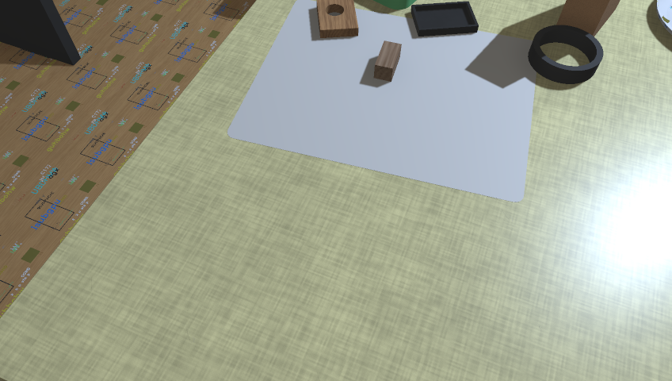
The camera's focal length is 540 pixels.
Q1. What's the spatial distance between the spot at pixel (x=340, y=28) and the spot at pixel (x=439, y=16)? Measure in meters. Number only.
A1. 0.15

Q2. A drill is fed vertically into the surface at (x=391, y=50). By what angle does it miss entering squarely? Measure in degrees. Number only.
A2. 0

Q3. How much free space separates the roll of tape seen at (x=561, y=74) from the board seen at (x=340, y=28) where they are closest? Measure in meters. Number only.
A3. 0.24

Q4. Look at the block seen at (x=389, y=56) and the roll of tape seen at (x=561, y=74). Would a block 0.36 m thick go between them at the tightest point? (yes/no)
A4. No.

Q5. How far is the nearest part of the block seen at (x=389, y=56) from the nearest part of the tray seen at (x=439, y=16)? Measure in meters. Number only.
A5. 0.05

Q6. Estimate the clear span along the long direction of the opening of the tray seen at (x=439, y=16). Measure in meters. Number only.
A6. 0.08

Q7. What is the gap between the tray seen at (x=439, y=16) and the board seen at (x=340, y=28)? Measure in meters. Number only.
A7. 0.09

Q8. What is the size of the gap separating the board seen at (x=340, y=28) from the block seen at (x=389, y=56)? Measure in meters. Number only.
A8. 0.05

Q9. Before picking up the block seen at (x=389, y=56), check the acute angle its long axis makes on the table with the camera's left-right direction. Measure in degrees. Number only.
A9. 73

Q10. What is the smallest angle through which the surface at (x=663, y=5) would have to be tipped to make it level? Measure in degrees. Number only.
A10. 19

